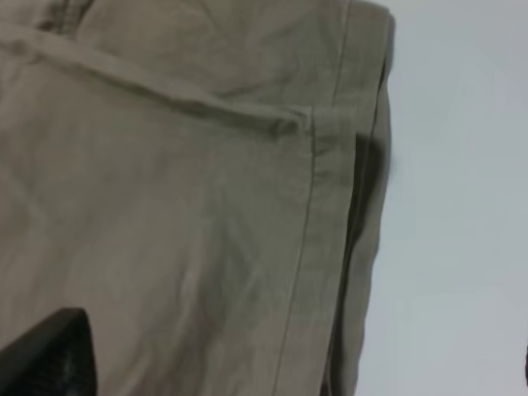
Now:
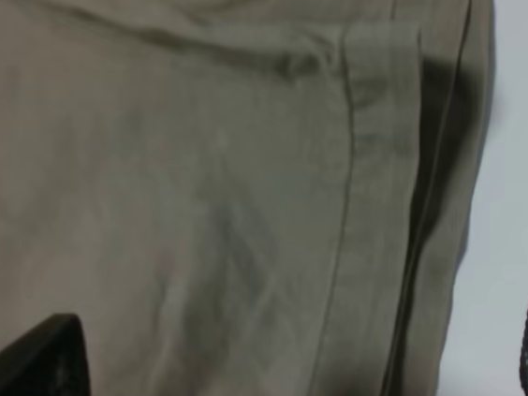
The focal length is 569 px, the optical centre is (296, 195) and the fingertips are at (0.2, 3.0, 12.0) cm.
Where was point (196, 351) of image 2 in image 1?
[205, 315]
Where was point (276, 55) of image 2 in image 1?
[272, 120]
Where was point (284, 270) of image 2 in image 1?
[264, 262]
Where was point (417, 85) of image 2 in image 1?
[352, 143]
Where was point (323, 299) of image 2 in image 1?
[292, 279]
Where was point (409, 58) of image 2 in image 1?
[350, 125]
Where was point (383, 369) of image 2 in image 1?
[331, 324]
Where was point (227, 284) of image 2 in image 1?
[226, 271]
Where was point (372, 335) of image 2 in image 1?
[323, 303]
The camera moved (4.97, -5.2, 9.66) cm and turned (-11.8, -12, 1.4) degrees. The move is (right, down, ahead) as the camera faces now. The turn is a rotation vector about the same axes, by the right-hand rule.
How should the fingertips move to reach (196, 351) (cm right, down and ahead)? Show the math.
Match in image 1: (205, 315)
Lens distortion: small
With the camera's turn undone = (205, 315) rotated by (11.8, 12, -1.4) degrees = (327, 196)
Disparity in y = 196 − 351 = -155 px
Pixels from centre = 196 − 195 = 1 px
Depth = (focal length × move down − pixels from centre × move ahead) / disparity = (569 × (-5.2) − 1 × 9.66) / (-155) = (-2958.8 − 9.66) / (-155) = -2968.46 / (-155) = 19.2 cm
Right of the camera = (x − centre x) × depth / focal length = (196 − 296) × 19.2 / 569 = -3.4 cm
Down from the camera = (y − centre y) × depth / focal length = (351 − 195) × 19.2 / 569 = 5.3 cm
From the fingertips = (right, down, depth) − fingertips = (-3.4, 5.3, 19.2) − (0.2, 3.0, 12.0) = (-3.6, 2.3, 7.2) cm
If I closed now, would that point be between the fingertips? no
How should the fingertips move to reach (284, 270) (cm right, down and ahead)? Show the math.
Match in image 1: (264, 262)
Lens distortion: small
With the camera's turn undone = (264, 262) rotated by (11.8, 12, -1.4) degrees = (384, 143)
Disparity in y = 143 − 270 = -127 px
Pixels from centre = 143 − 195 = -52 px
Depth = (focal length × move down − pixels from centre × move ahead) / disparity = (569 × (-5.2) − (-52) × 9.66) / (-127) = (-2958.8 − (-502.32)) / (-127) = -2456.48 / (-127) = 19.3 cm
Right of the camera = (x − centre x) × depth / focal length = (284 − 296) × 19.3 / 569 = -0.4 cm
Down from the camera = (y − centre y) × depth / focal length = (270 − 195) × 19.3 / 569 = 2.5 cm
From the fingertips = (right, down, depth) − fingertips = (-0.4, 2.5, 19.3) − (0.2, 3.0, 12.0) = (-0.6, -0.5, 7.3) cm
If I closed now, would that point be between the fingertips? no
